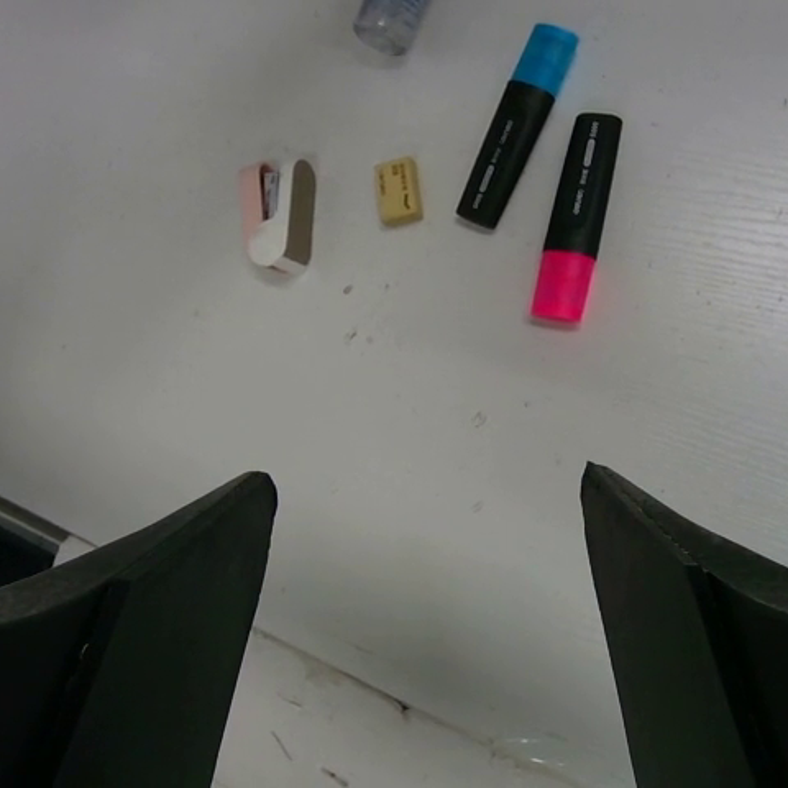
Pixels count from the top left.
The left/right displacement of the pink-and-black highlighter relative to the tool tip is 7.2 cm right.
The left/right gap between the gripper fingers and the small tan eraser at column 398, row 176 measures 2.2 cm left.
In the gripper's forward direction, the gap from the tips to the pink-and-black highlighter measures 19.9 cm.
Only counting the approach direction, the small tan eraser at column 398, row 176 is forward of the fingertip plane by 23.9 cm.
